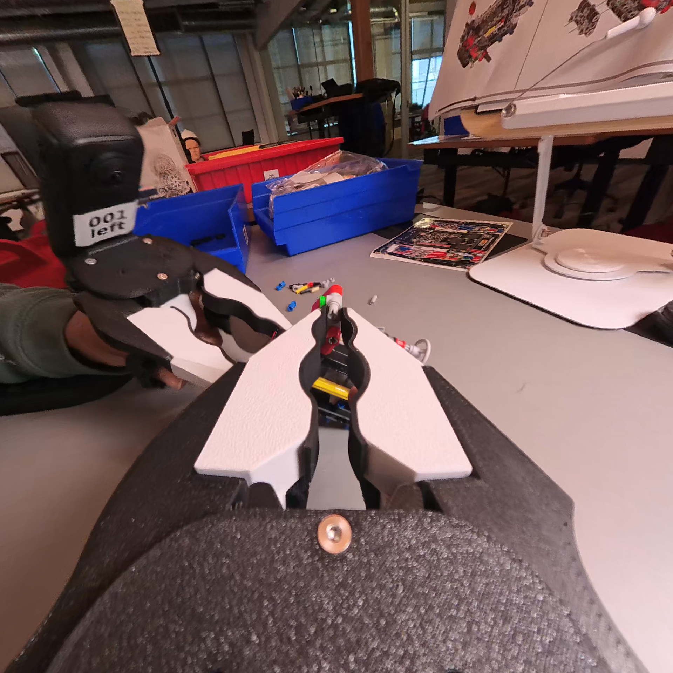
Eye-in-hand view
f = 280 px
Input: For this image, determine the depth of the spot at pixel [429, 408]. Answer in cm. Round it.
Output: 8 cm
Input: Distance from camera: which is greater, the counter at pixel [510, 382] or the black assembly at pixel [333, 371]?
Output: The counter
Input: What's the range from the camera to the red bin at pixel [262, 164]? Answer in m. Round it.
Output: 0.73 m
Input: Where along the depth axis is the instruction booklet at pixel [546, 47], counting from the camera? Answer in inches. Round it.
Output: 10 in
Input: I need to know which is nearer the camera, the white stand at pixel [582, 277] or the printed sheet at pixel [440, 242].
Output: The white stand
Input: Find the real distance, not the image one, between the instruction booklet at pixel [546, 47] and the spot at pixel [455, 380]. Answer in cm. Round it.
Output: 32 cm
